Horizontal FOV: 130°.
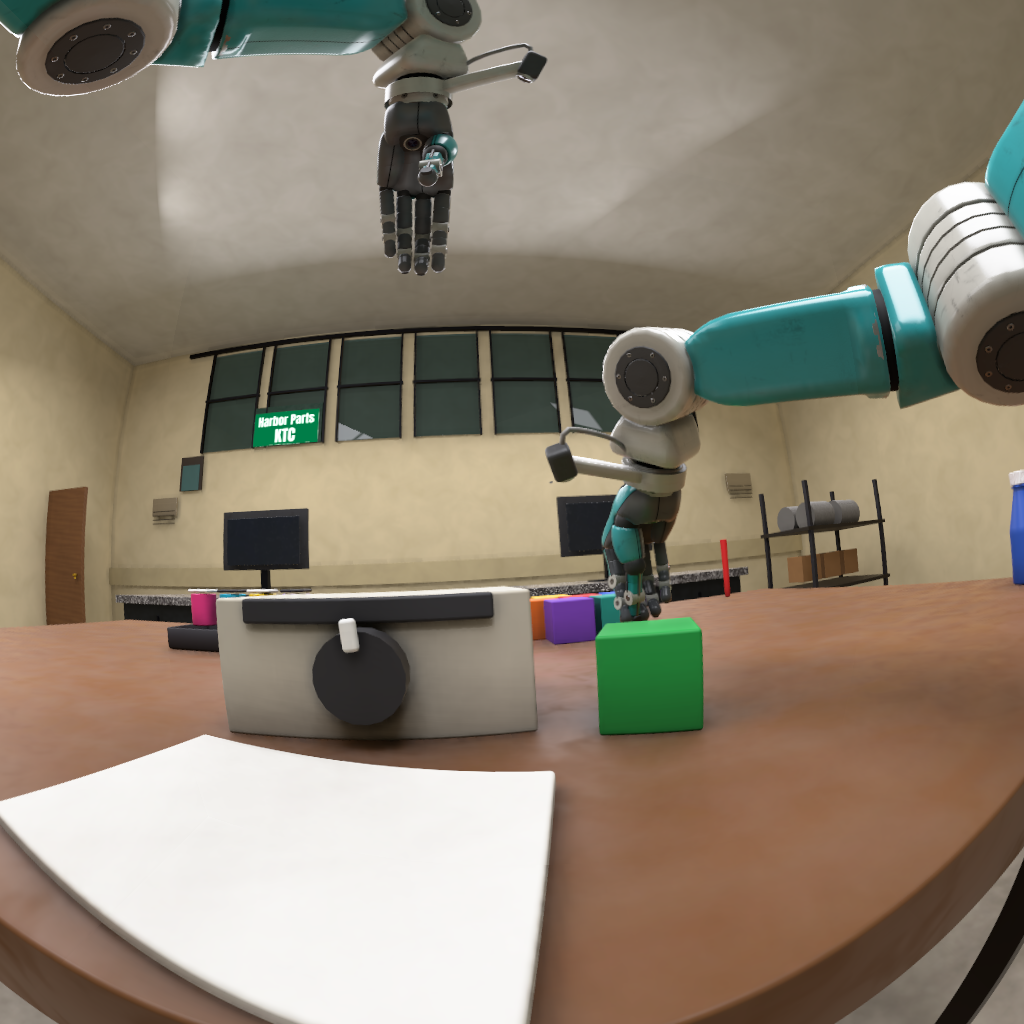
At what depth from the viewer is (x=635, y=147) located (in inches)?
100.25

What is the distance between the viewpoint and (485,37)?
161.0 centimetres

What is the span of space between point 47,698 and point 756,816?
0.43m

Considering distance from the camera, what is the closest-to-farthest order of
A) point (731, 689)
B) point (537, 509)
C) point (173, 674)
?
point (731, 689) → point (173, 674) → point (537, 509)

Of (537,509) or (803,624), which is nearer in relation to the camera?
(803,624)

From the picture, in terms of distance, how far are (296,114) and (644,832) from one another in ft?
12.07

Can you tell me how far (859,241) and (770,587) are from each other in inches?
149.94

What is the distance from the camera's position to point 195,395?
463.6cm

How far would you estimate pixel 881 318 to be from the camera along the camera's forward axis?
5.65 inches

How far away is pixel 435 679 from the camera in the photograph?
0.733 ft

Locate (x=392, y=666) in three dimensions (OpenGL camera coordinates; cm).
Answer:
(-5.8, -7.4, -20.3)

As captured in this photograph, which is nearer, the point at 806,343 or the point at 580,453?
the point at 806,343

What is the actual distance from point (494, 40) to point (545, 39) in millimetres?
308

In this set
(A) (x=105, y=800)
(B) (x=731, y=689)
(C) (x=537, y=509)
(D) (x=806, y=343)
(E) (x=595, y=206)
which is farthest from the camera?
(C) (x=537, y=509)

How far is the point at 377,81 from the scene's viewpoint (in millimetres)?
185

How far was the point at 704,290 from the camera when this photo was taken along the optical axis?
4.47 meters

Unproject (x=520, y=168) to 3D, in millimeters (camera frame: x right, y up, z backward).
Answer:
(66, 2677, -2801)

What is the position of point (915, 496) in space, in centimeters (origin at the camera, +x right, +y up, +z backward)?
(416.2, 16.0, -332.9)

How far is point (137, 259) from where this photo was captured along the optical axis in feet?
9.15

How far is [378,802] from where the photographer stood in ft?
0.43

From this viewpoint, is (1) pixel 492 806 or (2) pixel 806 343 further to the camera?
(2) pixel 806 343

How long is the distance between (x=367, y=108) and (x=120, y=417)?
5.12 metres

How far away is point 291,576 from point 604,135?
5045 millimetres
